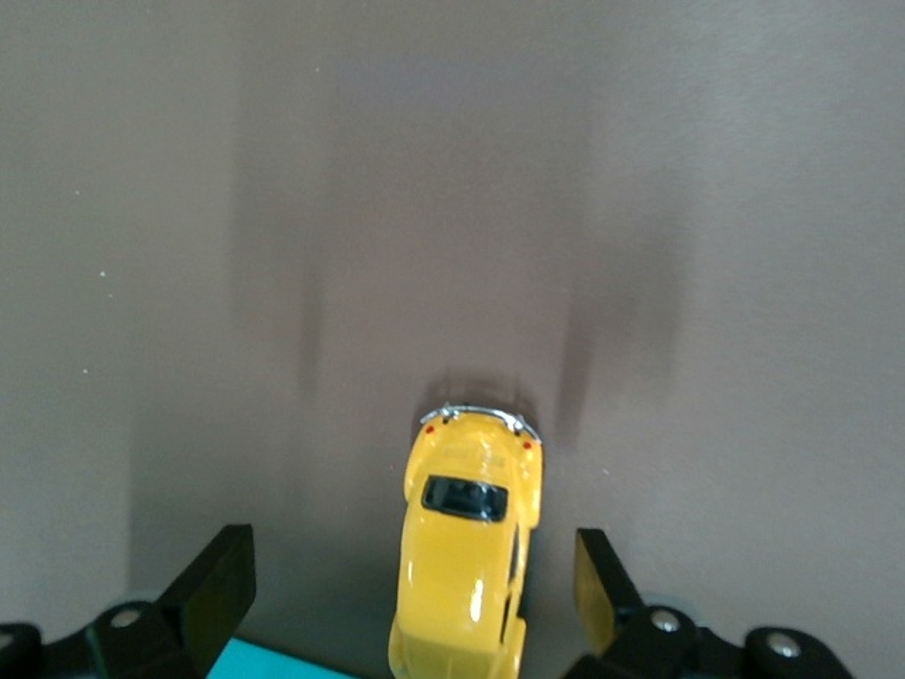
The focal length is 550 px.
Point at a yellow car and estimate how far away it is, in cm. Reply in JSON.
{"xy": [475, 463], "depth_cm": 17.3}
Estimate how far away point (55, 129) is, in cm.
21.1
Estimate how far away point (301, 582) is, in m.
0.220
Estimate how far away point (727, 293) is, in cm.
17.1
